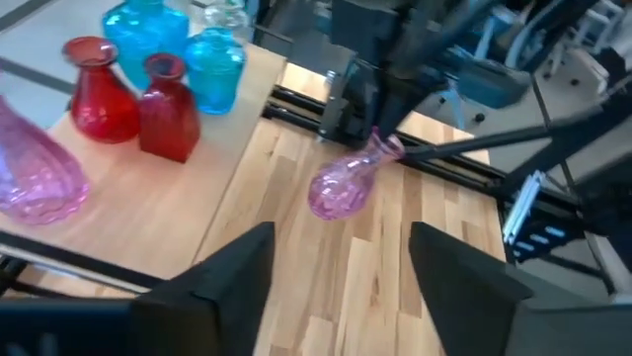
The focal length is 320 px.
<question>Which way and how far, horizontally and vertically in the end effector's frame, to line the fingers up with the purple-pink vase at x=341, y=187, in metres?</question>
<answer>right by 0.011; down by 0.056</answer>
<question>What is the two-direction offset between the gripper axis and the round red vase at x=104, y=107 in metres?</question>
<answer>left by 0.225; up by 0.016</answer>
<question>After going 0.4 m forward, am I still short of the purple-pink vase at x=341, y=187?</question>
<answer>no</answer>
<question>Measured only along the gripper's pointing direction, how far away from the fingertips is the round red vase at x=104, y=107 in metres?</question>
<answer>0.226</answer>
